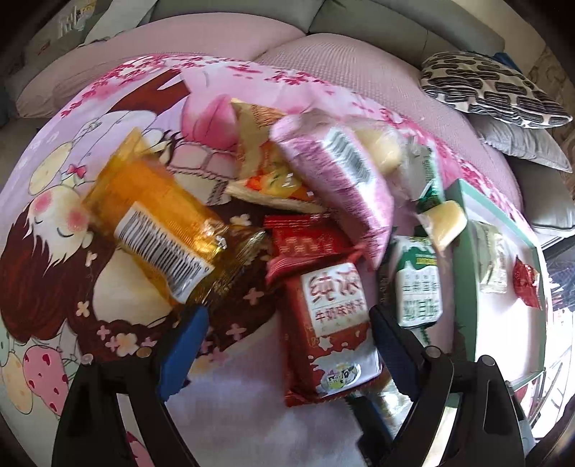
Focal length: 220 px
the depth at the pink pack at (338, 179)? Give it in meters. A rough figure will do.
around 0.10m
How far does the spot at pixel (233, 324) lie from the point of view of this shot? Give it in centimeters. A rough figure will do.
around 12cm
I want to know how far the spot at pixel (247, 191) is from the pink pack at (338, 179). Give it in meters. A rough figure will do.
around 0.05m
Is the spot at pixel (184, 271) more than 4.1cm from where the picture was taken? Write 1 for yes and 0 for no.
1
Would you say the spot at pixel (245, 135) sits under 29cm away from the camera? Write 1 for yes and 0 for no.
1
